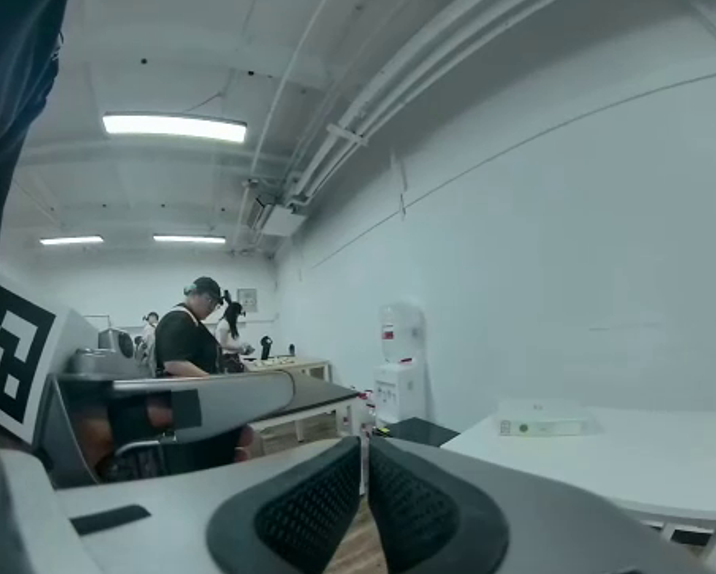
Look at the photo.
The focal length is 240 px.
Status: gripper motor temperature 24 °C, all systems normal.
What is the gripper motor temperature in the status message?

24 °C

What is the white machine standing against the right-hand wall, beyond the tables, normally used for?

It is a water dispenser, used for pouring drinking water.

In terms of distance from the camera, does point (423, 243) exceed point (366, 192)? True or false?

false

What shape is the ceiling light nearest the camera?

A long, thin rectangle.

Work out which of the spot @ (539, 424) and point (577, 265) is closer to the camera. Answer in a sentence.

For the spot @ (539, 424) versus point (577, 265), closer to the camera is the spot @ (539, 424).

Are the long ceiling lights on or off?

The ceiling lights are on.

How far is point (423, 265) from me, looking through this camera? Answer in a sentence.

Along the camera's viewing axis, point (423, 265) is 1.83 m out.

